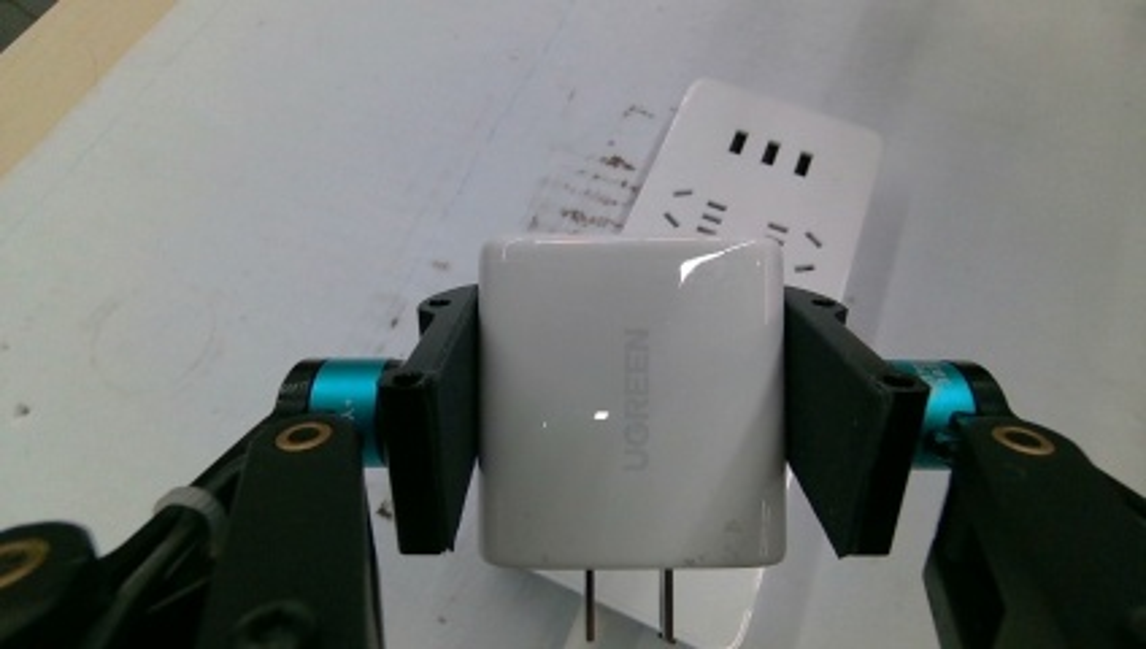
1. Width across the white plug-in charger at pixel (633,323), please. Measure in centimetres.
4.6 cm
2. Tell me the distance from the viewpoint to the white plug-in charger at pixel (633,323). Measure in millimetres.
90 mm
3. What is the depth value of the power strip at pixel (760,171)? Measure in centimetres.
24.0 cm
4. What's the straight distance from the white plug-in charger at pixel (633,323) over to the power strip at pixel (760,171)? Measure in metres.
0.175 m
